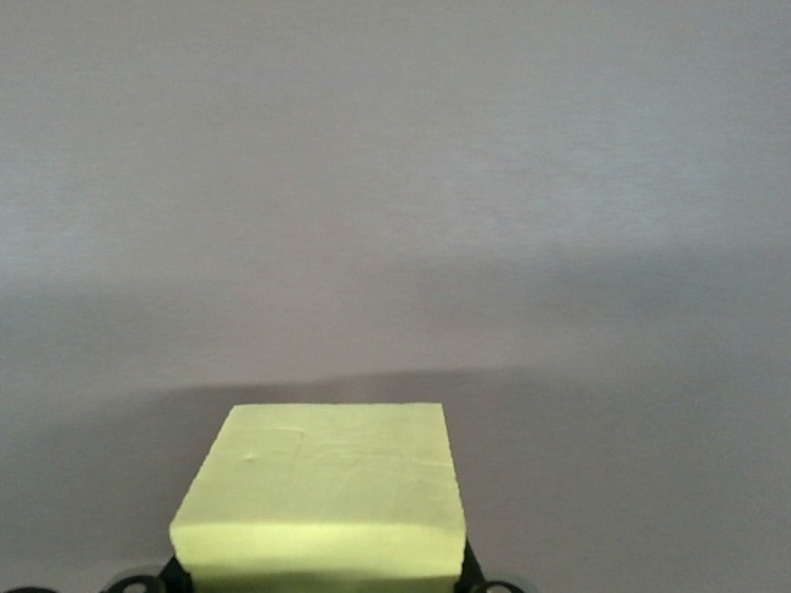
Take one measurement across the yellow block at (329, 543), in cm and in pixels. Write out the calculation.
True size: about 6.2 cm
Edge pixels: (172, 543), (464, 543)
Size in the image = 464 - 172 = 292 px
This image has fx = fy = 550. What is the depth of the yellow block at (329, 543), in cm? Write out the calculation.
Distance from the camera = focal length * true size / size in the image = 550 * 6.2 / 292 = 11.7 cm
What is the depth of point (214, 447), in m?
0.147
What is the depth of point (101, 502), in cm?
23.9
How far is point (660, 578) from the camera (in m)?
0.279
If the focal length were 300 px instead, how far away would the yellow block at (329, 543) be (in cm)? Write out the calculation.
Distance from the camera = focal length * true size / size in the image = 300 * 6.2 / 292 = 6.4 cm
